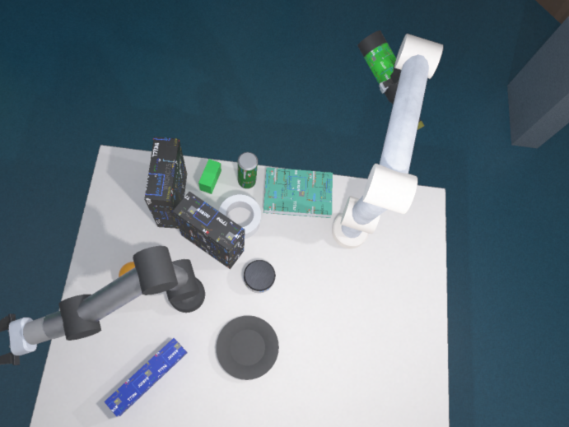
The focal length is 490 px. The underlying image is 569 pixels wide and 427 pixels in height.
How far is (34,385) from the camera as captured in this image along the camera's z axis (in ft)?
5.833

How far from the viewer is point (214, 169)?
1364mm

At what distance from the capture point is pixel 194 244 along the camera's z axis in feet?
4.395

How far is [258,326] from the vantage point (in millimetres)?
1272

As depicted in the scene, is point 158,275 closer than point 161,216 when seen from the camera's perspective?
Yes

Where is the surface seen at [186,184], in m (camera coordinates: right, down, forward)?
(-0.279, -0.082, 1.400)

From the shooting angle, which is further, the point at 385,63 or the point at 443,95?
the point at 443,95

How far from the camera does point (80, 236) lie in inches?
52.04

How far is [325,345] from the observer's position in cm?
128.0

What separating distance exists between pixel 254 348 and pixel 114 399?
0.351 meters

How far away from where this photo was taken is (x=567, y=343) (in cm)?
200.6

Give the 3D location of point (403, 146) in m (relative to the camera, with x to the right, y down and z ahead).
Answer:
(0.236, -0.134, 0.977)

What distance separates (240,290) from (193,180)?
344 mm

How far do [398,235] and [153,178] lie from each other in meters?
0.693

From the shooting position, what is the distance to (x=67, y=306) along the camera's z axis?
102.0 cm

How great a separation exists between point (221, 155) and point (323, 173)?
0.843 m

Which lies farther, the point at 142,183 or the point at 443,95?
the point at 443,95

